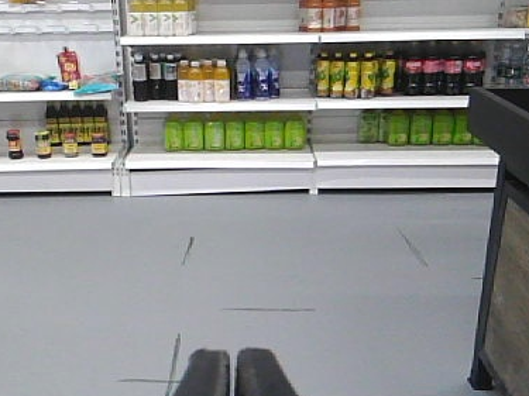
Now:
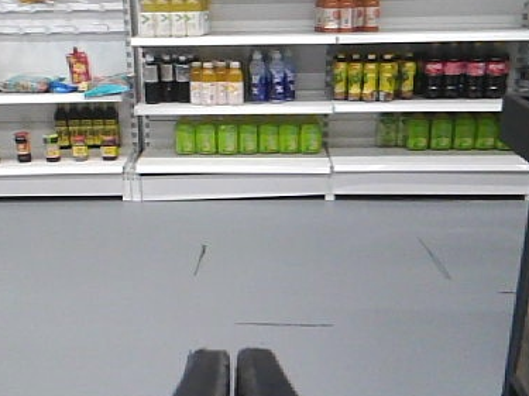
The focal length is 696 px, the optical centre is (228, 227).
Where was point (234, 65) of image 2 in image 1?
[221, 64]
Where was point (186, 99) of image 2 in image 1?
[174, 96]
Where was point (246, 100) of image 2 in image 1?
[232, 98]
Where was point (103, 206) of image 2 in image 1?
[93, 201]
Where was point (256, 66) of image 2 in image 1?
[241, 65]
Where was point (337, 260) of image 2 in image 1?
[320, 249]
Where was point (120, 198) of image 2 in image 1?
[110, 193]
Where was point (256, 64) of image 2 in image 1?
[241, 62]
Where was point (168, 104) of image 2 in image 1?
[156, 102]
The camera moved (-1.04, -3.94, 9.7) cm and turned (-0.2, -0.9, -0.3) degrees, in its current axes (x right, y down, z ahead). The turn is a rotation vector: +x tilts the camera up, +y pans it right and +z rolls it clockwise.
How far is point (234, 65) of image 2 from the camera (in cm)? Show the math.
Same point in image 1: (221, 64)
Lens distortion: small
With the camera's turn undone = (221, 64) rotated by (0.2, 0.9, 0.3) degrees = (233, 61)
Disparity in y = 61 - 65 = -4 px, too small to triangulate
Depth by eye: about 311.8 cm
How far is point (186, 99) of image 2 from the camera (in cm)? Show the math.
Same point in image 1: (174, 96)
Lens distortion: small
With the camera's turn undone = (174, 96) rotated by (0.2, 0.9, 0.3) degrees = (186, 93)
Disparity in y = 93 - 99 = -6 px, too small to triangulate
Depth by eye: about 322.6 cm
